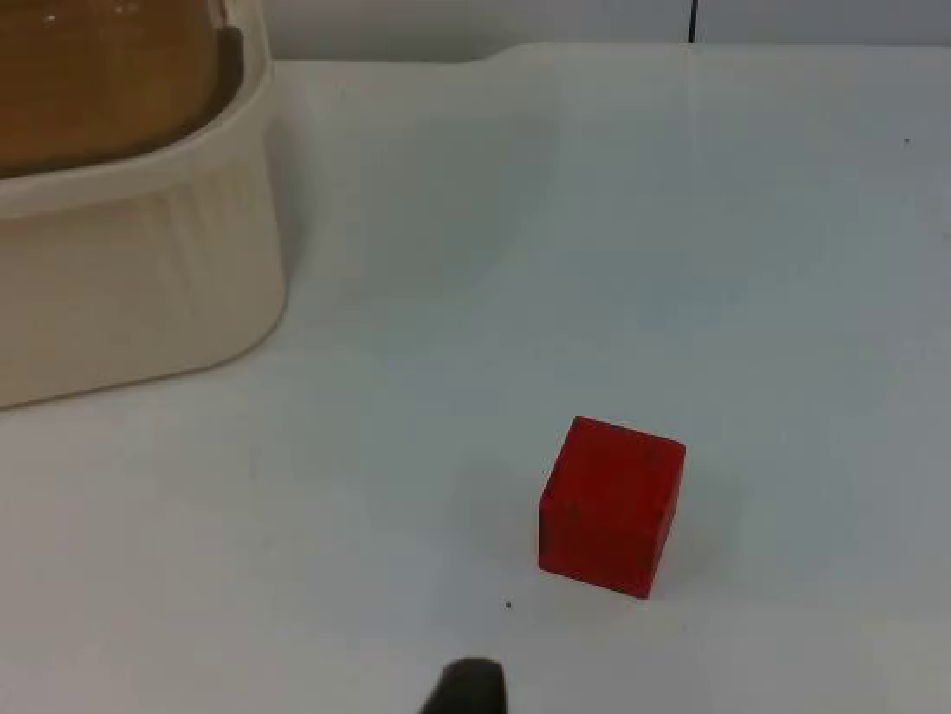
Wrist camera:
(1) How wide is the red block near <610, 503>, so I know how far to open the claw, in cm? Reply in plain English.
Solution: The red block near <610, 503> is approximately 5.1 centimeters in width.
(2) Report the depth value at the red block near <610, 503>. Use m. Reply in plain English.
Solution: The estimated depth of the red block near <610, 503> from the camera is 0.410 meters.
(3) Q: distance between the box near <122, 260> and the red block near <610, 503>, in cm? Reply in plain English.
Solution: Measured point to point, the box near <122, 260> and the red block near <610, 503> are 23.4 centimeters apart.
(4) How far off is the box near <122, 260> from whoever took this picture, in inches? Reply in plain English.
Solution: Relative to the camera, the box near <122, 260> sits at a depth of 17.9 inches.
